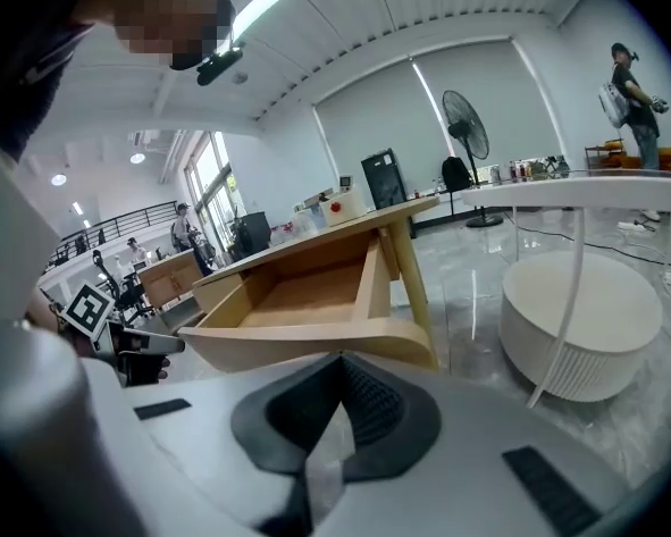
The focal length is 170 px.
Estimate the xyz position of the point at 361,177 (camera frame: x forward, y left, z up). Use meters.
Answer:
(2.582, -0.419, 1.485)

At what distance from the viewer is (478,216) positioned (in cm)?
187.4

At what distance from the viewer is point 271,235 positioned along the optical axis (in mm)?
2743

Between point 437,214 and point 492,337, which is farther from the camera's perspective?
point 437,214

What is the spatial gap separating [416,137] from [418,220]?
4.128 ft

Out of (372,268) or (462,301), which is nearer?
(372,268)

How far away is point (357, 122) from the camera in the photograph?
2238mm

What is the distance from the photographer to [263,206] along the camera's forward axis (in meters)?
3.47

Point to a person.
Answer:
(632, 80)

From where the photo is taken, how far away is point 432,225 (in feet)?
7.31

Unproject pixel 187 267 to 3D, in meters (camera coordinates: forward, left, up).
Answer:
(1.449, 1.503, 0.008)

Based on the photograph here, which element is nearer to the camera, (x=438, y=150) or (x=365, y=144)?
(x=438, y=150)

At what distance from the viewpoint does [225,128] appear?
7.181 ft

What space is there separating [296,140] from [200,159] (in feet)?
15.18

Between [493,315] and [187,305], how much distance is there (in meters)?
2.58

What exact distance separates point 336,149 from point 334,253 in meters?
2.89

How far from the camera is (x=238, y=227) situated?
2.90 meters

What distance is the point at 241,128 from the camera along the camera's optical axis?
239.7cm
